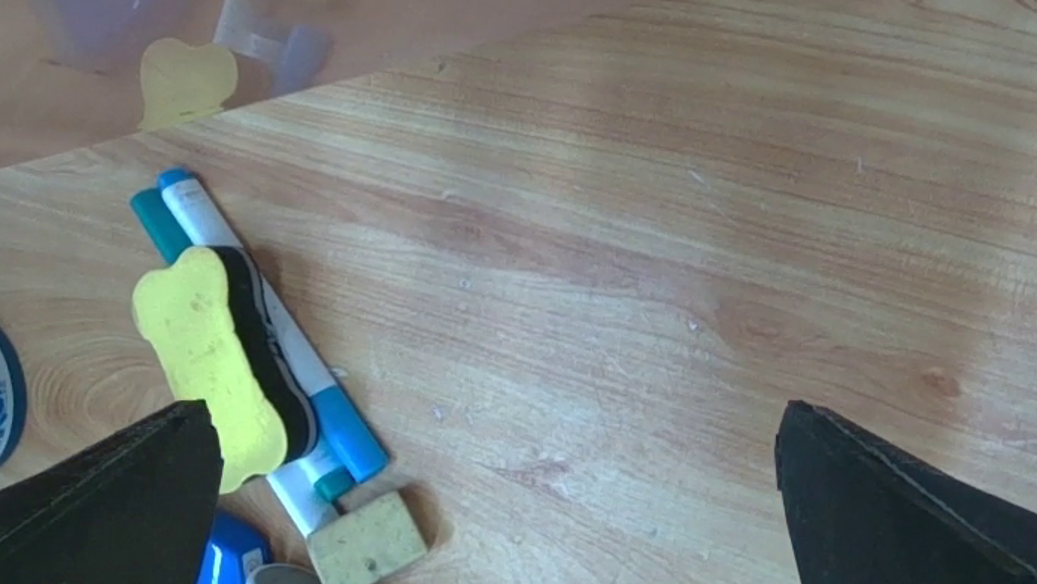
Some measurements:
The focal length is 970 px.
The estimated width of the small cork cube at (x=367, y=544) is 2.1 cm.
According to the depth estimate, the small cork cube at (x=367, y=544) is 28.5 cm from the camera.
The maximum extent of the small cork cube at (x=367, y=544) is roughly 3.2 cm.
